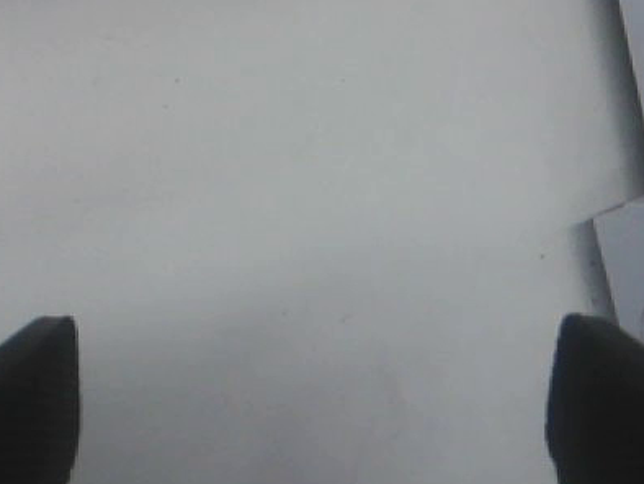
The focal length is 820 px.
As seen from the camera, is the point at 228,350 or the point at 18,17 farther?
the point at 228,350

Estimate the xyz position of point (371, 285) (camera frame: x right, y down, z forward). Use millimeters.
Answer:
(17, 15, 284)

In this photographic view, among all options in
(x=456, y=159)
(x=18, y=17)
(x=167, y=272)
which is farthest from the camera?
(x=456, y=159)

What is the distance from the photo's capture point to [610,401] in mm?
104

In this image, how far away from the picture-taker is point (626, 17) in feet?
0.973

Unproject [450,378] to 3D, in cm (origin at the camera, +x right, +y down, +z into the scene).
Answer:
(4.6, 4.8, 29.9)

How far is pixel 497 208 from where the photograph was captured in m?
0.305

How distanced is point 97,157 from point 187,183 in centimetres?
2.9

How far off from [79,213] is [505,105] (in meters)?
0.160

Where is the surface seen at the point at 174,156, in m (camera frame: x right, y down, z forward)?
(-0.046, -0.027, 0.253)

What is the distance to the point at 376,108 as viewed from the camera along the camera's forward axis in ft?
0.926

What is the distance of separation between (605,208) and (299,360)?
141 millimetres

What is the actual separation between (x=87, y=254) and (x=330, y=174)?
84mm

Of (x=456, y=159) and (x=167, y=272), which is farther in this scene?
(x=456, y=159)

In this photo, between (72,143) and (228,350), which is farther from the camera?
(228,350)

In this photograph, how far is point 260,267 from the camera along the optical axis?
267 mm

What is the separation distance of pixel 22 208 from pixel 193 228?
5.1 centimetres

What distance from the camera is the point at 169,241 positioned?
25.4 cm

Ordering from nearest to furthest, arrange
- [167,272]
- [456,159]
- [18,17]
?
[18,17] < [167,272] < [456,159]

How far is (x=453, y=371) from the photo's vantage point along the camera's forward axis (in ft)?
0.981

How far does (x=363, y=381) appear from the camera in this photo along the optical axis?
0.284 meters

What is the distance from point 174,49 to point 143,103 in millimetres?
20

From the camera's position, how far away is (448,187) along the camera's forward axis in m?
0.296
